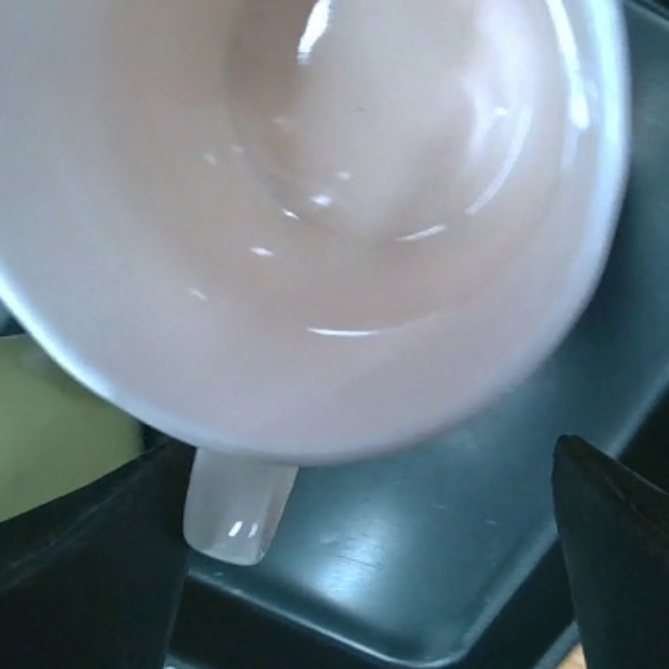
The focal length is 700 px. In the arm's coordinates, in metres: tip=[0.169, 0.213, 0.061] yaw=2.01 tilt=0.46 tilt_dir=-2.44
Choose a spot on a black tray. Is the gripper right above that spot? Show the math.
Black tray: pixel (403, 617)
Where the gripper would land: (407, 364)
Offset right in the picture ≈ -0.002 m
Offset up in the picture ≈ -0.093 m
Picture right, in the arm's axes = (cos(yaw), sin(yaw)) = (cos(2.01), sin(2.01)) = (-0.425, 0.905)
Picture up, in the arm's axes = (-sin(yaw), cos(yaw)) = (-0.905, -0.425)
Move = offset right × picture right + offset up × picture up = -0.002 × (-0.425, 0.905) + (-0.093) × (-0.905, -0.425) = (0.085, 0.038) m
Goal = tip + move = (0.169, 0.213) + (0.085, 0.038) = (0.254, 0.251) m
Distance to move = √(0.085² + 0.038²) = 0.093 m
Lined up (within 0.02 m)? 0.093 ≥ 0.02, so no
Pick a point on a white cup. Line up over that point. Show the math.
White cup: pixel (72, 60)
Where the gripper would land: (407, 364)
Offset right in the picture ≈ -0.041 m
Offset up in the picture ≈ 0.078 m
Picture right, in the arm's axes = (cos(yaw), sin(yaw)) = (cos(2.01), sin(2.01)) = (-0.425, 0.905)
Picture up, in the arm's axes = (-sin(yaw), cos(yaw)) = (-0.905, -0.425)
Move = offset right × picture right + offset up × picture up = -0.041 × (-0.425, 0.905) + 0.078 × (-0.905, -0.425) = (-0.053, -0.070) m
Goal = tip + move = (0.169, 0.213) + (-0.053, -0.070) = (0.116, 0.143) m
Distance to move = √((-0.053)² + (-0.070)²) = 0.088 m
Lined up to begin with (within 0.02 m)? 0.088 ≥ 0.02, so no
